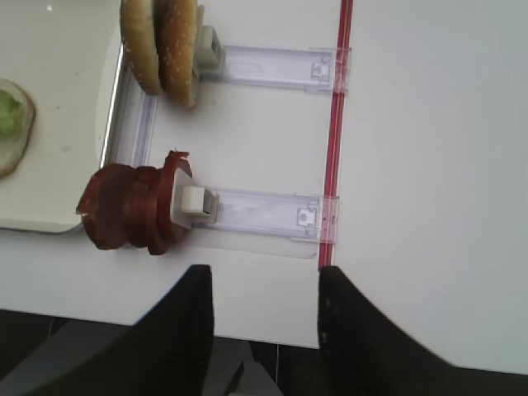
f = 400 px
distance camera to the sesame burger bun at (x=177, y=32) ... 0.28 meters.
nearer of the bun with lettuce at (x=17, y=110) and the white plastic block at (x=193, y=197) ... The white plastic block.
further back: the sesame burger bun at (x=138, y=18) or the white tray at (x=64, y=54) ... The white tray.
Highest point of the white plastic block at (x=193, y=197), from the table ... 0.04 meters.
